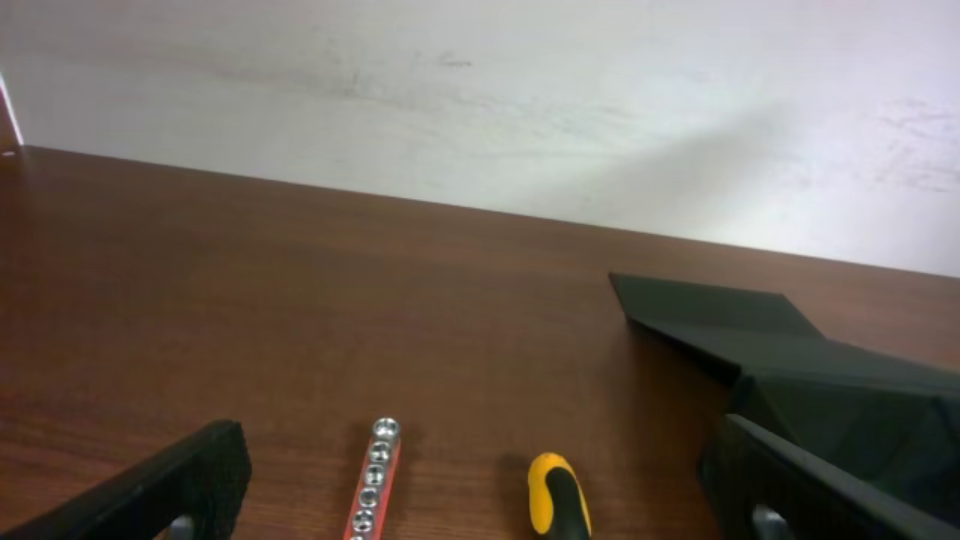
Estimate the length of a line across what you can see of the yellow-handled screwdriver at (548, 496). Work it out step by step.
Real span: about 2.8 cm
Opposite edges: (529, 498), (583, 495)
Span in pixels = sqrt((583 - 529)^2 + (498 - 495)^2) = 54 px
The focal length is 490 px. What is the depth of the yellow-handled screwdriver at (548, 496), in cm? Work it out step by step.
Depth = focal length * real span / span in pixels = 490 * 2.8 / 54 = 25.4 cm
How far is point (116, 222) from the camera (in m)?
0.466
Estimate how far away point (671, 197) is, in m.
0.624
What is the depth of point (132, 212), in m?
0.488
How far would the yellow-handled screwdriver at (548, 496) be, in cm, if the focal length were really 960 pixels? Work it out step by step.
Depth = focal length * real span / span in pixels = 960 * 2.8 / 54 = 49.8 cm
